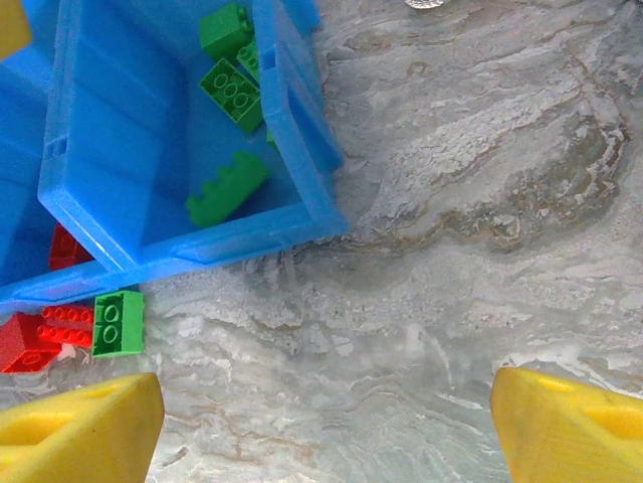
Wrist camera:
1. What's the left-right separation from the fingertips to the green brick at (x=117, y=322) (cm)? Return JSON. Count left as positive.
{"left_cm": 16.3}
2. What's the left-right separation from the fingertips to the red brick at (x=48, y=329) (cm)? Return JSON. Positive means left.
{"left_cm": 23.2}
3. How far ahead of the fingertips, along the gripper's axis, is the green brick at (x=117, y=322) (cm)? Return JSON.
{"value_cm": 18.3}
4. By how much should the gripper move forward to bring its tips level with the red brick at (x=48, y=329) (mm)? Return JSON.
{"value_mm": 197}
